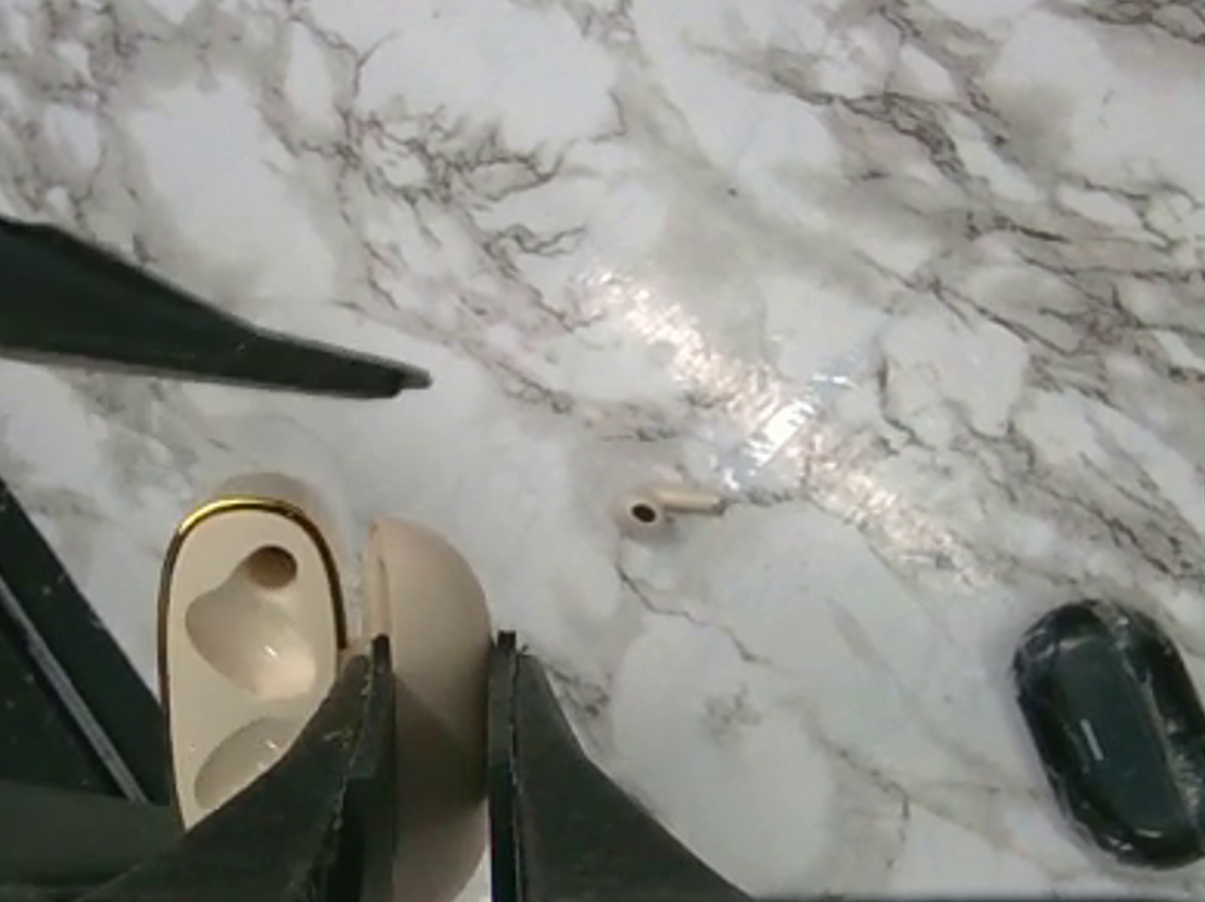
Side to side, the width of the black oval pod is about 3.9cm.
The true length of the black oval pod, not its pixel size, is 6.5cm.
